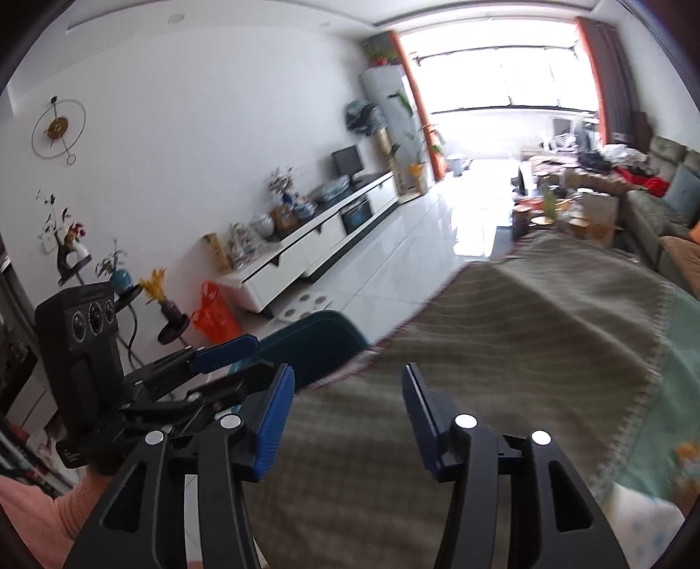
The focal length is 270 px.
The distance from the camera to the spot at column 386, row 388 is 19.0 centimeters.
Comparing the spot at column 300, row 343 and the spot at column 388, row 342, the more distant object is the spot at column 300, row 343.
In this image, the depth of the spot at column 321, row 173 is roughly 214.6 centimeters.
